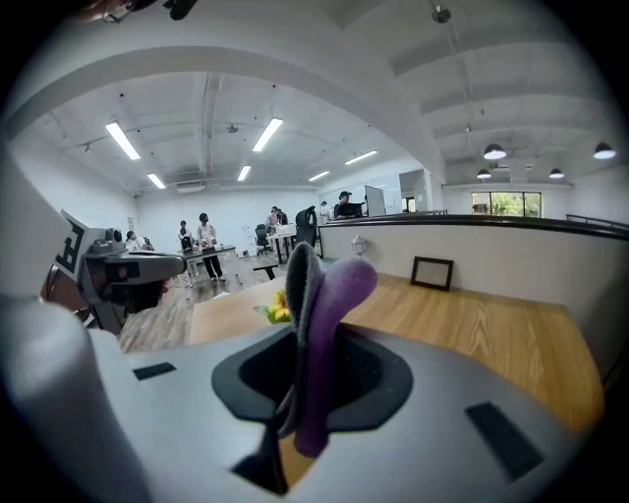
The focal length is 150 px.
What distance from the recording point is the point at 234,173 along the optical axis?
451.3 centimetres

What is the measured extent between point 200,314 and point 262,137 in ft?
10.118

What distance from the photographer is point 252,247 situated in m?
5.428

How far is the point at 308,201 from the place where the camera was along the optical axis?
18.822 ft

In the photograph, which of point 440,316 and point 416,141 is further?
point 416,141

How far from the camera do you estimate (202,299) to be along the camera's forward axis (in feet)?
7.205

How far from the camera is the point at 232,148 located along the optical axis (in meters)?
3.371

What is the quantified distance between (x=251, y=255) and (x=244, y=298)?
202.86 inches

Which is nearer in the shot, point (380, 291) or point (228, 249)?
point (380, 291)

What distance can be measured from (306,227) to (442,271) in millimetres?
931

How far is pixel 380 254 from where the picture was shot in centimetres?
67.0

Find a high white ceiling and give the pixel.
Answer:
[295, 88]

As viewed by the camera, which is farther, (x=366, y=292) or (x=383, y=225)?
(x=383, y=225)

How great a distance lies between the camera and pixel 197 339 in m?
0.339

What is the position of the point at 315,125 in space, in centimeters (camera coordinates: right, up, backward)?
(6.3, 314.9, -311.5)

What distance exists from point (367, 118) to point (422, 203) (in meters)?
3.771

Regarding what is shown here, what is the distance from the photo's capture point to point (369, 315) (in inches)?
15.75

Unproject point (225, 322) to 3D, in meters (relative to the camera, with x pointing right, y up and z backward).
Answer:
(-0.297, -0.249, -0.426)
